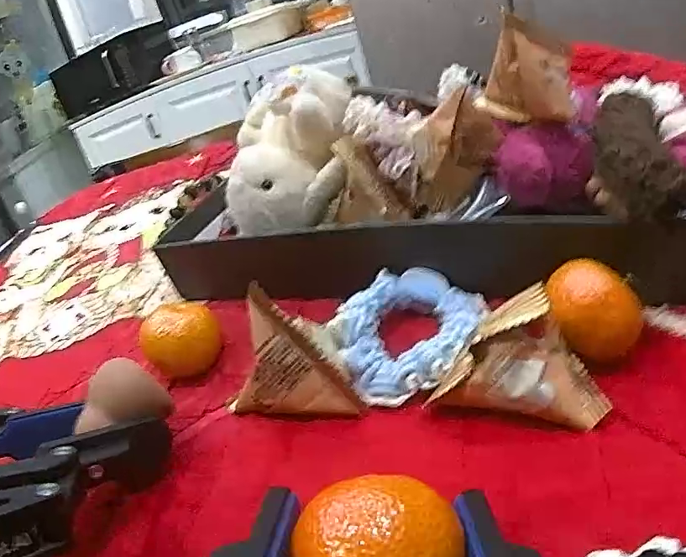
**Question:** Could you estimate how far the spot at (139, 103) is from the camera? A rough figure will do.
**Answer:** 1.9 m

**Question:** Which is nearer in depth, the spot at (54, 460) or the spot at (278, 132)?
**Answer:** The spot at (54, 460)

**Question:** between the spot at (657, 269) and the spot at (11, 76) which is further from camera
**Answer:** The spot at (11, 76)

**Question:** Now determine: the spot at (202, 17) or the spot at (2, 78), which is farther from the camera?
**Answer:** The spot at (202, 17)

